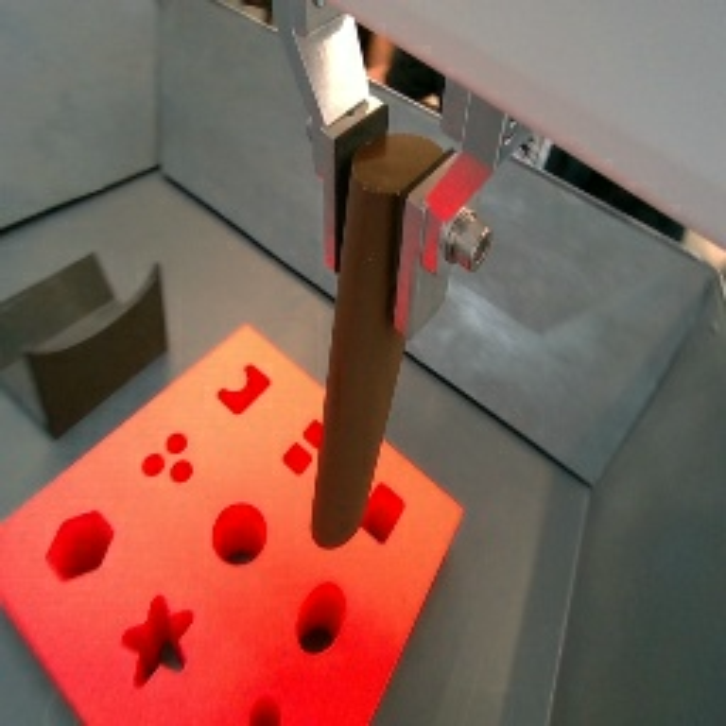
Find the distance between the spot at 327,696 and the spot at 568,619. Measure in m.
0.217 metres
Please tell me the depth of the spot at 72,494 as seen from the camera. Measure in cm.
28.8 centimetres
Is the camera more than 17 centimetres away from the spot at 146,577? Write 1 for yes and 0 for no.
1
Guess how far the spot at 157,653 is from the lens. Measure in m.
0.276 metres
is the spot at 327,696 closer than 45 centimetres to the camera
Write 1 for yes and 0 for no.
1
